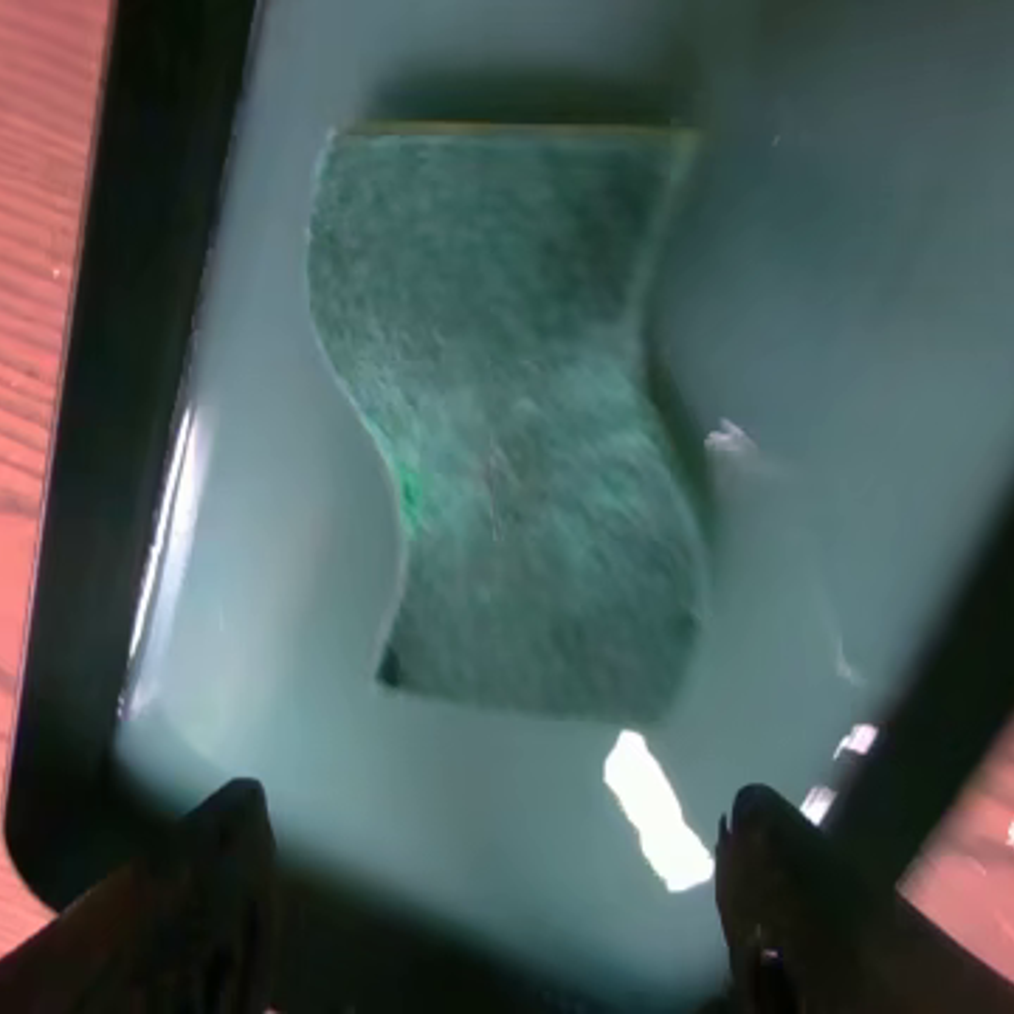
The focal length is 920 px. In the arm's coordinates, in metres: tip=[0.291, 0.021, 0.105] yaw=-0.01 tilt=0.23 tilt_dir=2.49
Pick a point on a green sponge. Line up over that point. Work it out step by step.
Green sponge: at (519, 421)
Where the gripper would land: (576, 542)
Offset right in the image ≈ -0.011 m
Offset up in the image ≈ 0.023 m
Image right, in the arm's axes = (cos(yaw), sin(yaw)) = (cos(-0.01), sin(-0.01)) = (1.000, -0.010)
Image up, in the arm's axes = (-sin(yaw), cos(yaw)) = (0.010, 1.000)
Move = offset right × image right + offset up × image up = -0.011 × (1.000, -0.010) + 0.023 × (0.010, 1.000) = (-0.011, 0.023) m
New position = tip + move = (0.291, 0.021) + (-0.011, 0.023) = (0.280, 0.044) m
Distance to move = √((-0.011)² + 0.023²) = 0.025 m
Lined up before the move (within 0.02 m)? 0.025 ≥ 0.02, so no
